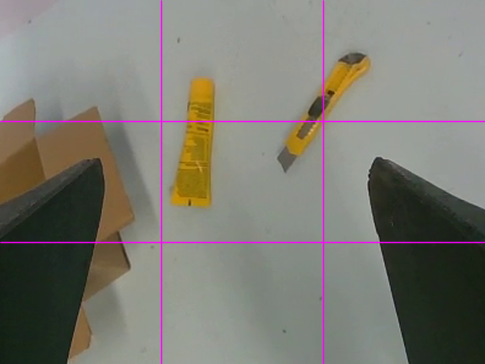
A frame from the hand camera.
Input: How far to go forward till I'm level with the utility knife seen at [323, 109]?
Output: 0.243 m.
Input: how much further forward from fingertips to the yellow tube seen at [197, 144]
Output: 0.238 m.
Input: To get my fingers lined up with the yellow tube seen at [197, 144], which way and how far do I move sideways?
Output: 0.046 m to the left.
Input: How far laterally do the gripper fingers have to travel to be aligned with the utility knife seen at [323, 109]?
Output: 0.089 m to the right.
